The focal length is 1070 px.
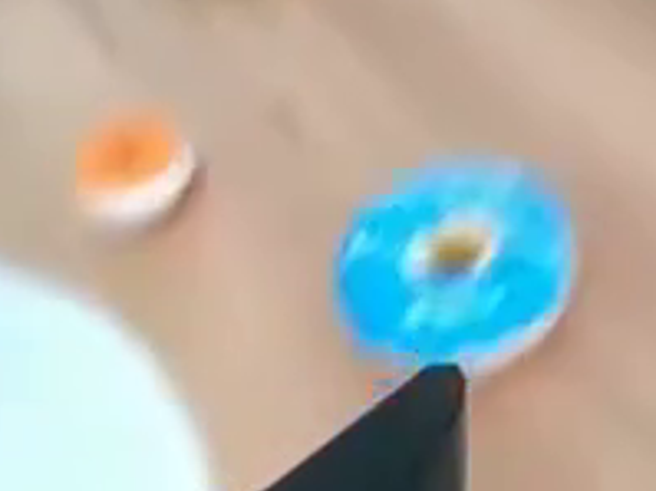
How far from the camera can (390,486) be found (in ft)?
0.254

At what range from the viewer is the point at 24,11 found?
0.578 metres

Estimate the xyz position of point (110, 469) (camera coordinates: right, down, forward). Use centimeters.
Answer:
(-7.2, 7.7, 38.4)

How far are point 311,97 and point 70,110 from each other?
0.115 metres

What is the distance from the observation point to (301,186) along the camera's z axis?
1.468ft

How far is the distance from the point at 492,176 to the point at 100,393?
16.2 cm

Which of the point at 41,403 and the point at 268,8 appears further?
the point at 268,8

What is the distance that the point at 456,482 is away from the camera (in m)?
0.094

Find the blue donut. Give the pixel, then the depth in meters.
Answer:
[456, 268], 0.368 meters

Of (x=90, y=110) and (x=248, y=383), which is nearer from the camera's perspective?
(x=248, y=383)

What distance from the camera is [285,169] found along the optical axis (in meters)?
0.456

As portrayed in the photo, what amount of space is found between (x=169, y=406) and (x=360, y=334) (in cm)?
7.7

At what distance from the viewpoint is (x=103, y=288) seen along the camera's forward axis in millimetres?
442

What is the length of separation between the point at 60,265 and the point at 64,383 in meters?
0.061

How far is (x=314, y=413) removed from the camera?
37.7 centimetres

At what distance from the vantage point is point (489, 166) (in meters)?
0.425

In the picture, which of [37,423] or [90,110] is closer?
[37,423]

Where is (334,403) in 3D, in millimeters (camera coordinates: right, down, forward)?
(4, 55, 378)
